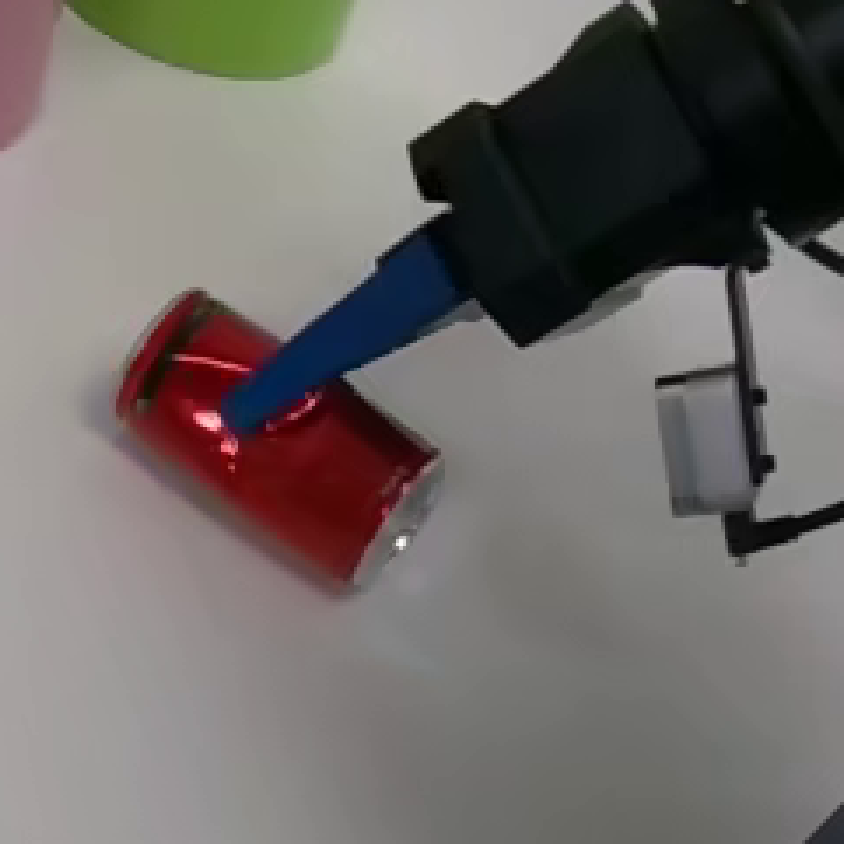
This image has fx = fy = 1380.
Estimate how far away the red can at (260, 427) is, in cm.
44.9
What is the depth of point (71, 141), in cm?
56.8
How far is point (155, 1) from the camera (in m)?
0.605
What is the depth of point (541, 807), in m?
0.433
